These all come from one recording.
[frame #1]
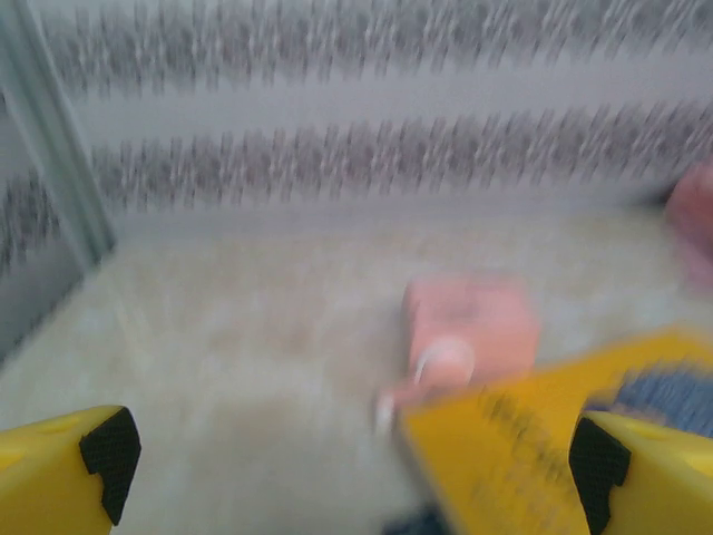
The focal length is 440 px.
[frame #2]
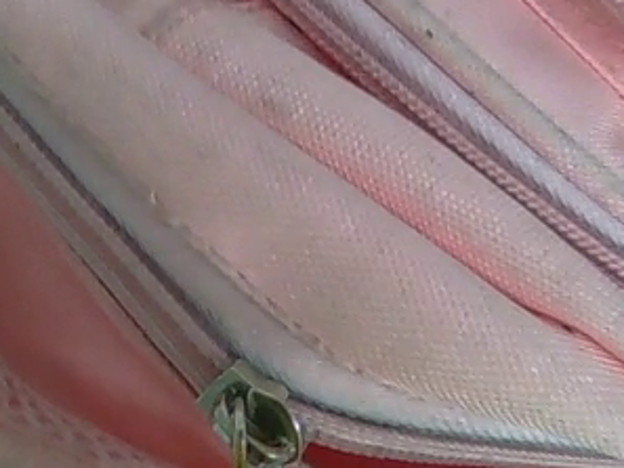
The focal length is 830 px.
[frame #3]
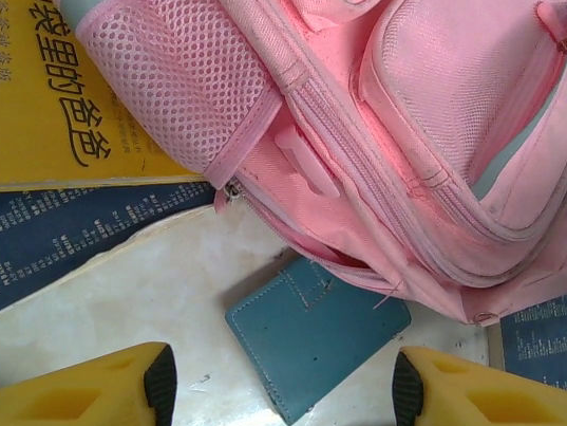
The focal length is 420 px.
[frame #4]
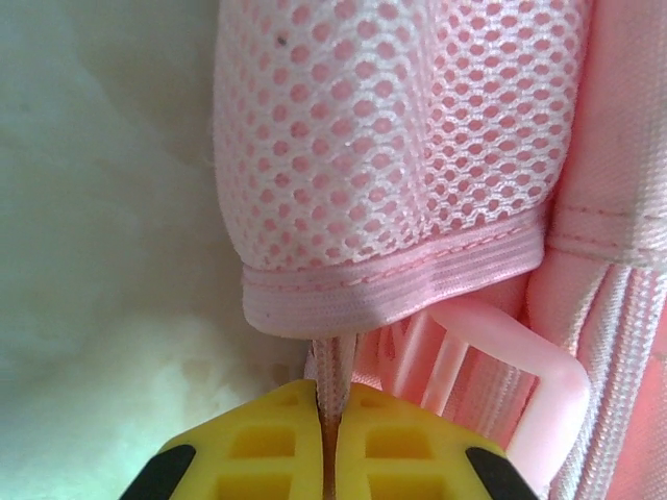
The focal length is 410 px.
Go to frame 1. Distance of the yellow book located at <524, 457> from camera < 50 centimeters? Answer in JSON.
{"answer": true}

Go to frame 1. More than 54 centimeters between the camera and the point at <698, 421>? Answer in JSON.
{"answer": false}

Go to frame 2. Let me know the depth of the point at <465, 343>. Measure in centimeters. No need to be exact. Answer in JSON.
{"answer_cm": 10}

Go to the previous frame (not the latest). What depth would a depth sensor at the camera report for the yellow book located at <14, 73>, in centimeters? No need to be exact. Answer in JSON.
{"answer_cm": 19}

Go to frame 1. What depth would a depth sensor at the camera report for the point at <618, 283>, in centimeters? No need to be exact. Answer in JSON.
{"answer_cm": 39}

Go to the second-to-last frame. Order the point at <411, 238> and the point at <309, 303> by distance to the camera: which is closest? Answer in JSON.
{"answer": "point at <411, 238>"}

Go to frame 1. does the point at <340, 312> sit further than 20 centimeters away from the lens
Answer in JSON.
{"answer": true}

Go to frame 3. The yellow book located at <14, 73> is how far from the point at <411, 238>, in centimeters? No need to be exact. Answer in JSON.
{"answer_cm": 20}

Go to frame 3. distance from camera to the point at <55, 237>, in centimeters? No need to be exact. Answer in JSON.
{"answer_cm": 20}

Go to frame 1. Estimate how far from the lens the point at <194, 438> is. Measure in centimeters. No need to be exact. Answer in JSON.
{"answer_cm": 28}

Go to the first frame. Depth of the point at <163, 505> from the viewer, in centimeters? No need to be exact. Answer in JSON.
{"answer_cm": 24}

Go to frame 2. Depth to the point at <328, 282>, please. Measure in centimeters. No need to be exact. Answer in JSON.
{"answer_cm": 10}

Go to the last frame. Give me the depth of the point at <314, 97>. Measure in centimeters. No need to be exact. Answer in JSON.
{"answer_cm": 6}

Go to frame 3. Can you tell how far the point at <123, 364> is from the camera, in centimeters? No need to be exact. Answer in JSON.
{"answer_cm": 8}

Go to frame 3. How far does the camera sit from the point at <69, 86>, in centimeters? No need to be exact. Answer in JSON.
{"answer_cm": 20}

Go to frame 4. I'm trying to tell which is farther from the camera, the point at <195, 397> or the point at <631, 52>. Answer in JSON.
{"answer": "point at <195, 397>"}

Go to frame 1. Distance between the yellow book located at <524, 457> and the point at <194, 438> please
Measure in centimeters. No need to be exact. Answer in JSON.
{"answer_cm": 20}

